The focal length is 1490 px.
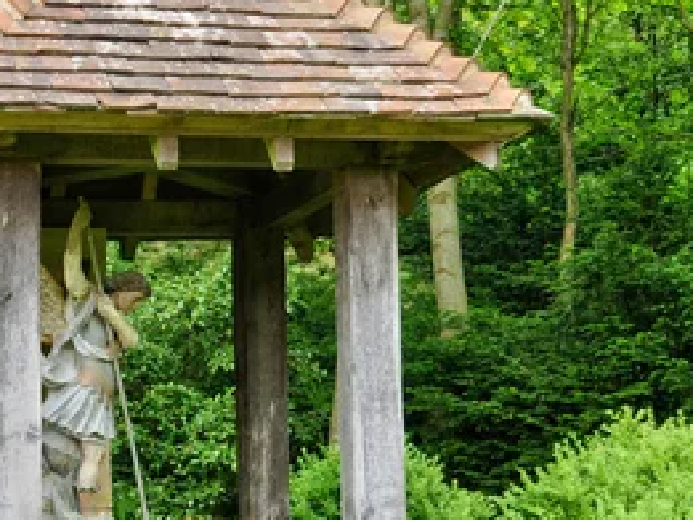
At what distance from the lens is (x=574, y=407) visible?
1252 centimetres

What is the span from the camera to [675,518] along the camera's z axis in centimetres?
701

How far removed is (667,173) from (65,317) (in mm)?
9088

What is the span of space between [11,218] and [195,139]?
2.73ft

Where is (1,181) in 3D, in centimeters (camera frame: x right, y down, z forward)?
(-131, -30, 560)

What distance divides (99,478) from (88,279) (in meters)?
0.89

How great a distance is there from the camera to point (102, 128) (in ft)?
17.8

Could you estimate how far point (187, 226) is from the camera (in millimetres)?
7806

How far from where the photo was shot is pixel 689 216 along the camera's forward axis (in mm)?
13955

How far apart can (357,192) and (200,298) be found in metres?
5.63

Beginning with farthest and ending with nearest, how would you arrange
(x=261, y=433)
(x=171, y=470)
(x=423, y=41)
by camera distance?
(x=171, y=470), (x=261, y=433), (x=423, y=41)

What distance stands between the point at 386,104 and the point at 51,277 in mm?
2007

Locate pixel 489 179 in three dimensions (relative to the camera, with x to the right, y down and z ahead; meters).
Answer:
(1.56, -0.88, 16.54)

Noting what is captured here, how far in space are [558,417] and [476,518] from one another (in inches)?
181

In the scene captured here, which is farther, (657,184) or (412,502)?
(657,184)

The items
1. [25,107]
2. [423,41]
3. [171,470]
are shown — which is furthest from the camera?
[171,470]

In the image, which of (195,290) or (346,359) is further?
(195,290)

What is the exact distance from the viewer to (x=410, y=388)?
12.8 metres

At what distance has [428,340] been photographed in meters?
13.0

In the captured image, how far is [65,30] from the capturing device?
569 cm

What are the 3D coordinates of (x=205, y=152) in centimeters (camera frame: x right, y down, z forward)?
(-57, -43, 600)

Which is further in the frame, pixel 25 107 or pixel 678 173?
pixel 678 173

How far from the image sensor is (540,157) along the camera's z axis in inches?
645
